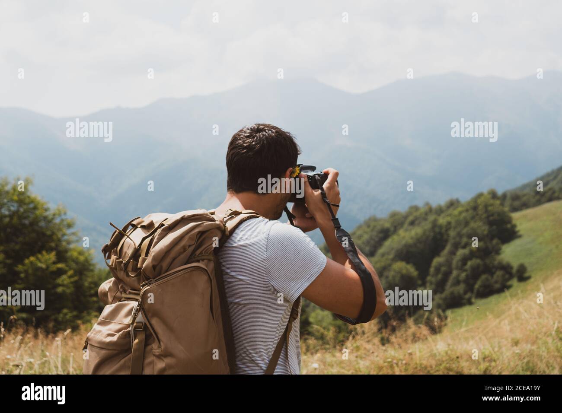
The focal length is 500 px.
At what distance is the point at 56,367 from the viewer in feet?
14.3

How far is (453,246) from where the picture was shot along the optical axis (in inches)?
1874

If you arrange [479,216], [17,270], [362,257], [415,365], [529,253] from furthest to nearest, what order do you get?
[479,216], [529,253], [17,270], [415,365], [362,257]

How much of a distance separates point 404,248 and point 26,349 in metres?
47.2

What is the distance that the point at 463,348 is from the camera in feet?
14.8

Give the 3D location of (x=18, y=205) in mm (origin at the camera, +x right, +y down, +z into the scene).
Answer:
(-12688, -52, 23922)

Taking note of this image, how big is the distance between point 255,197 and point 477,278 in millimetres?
45136

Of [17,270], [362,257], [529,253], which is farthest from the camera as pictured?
[529,253]

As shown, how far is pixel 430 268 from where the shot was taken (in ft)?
161

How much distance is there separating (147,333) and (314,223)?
2.82ft

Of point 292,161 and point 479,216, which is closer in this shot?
point 292,161

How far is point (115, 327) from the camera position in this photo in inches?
63.6

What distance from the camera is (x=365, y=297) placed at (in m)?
1.72

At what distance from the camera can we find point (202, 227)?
1.57 m

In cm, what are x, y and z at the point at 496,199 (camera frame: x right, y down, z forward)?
(2389, -79, 5478)

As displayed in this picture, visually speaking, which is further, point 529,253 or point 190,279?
point 529,253

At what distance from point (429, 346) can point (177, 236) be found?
12.3ft

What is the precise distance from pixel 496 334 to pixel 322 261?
5175 millimetres

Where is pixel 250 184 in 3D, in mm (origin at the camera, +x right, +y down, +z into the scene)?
(-116, -85, 1880)

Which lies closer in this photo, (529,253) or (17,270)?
(17,270)

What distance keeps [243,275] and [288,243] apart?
7.3 inches

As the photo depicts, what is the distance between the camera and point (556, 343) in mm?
4156

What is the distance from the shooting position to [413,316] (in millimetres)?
38156
